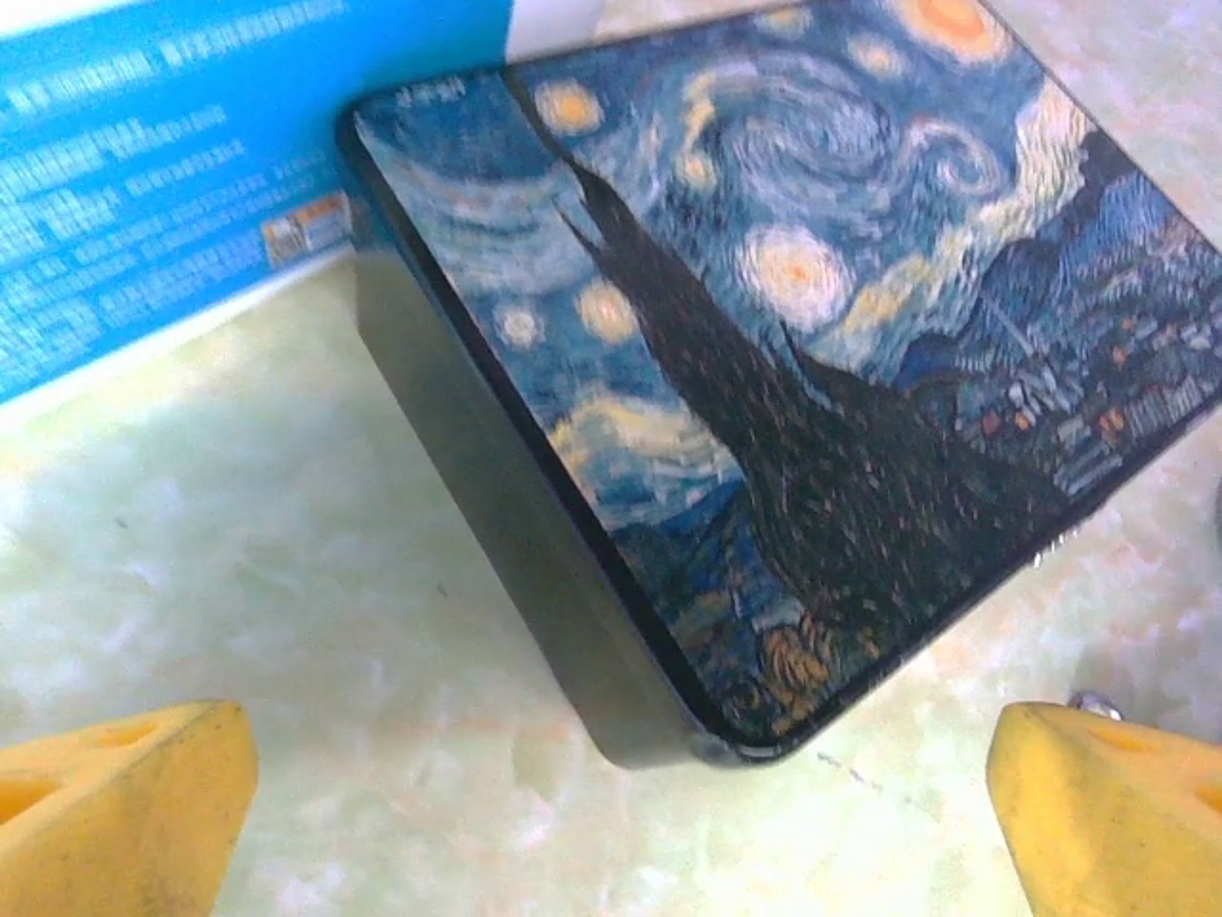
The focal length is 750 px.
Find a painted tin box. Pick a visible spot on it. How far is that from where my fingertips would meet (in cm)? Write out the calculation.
Where the fingertips would meet: at (619, 692), depth ≈ 9.5 cm
Painted tin box: at (787, 314), depth ≈ 18.7 cm
Forward = object depth - fingertip depth = 18.7 - 9.5 = 9.2 cm
Right of the fingertips ≈ 4.3 cm
Down from the fingertips ≈ -6.6 cm
Total distance = √(forward² + right² + down²) = √(9.2² + 4.3² + (-6.6)²) = 12.1 cm
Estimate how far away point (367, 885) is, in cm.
18.8
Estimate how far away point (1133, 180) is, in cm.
24.9
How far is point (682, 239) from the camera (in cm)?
18.9
